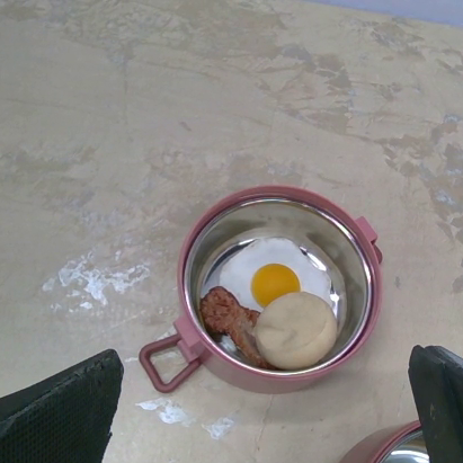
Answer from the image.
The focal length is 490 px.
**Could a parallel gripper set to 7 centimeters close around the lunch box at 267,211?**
No

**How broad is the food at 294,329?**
Just about 5.6 centimeters.

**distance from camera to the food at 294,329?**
Looks like 33.2 centimeters.

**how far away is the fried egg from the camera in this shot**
The camera is 39.4 centimeters from the fried egg.

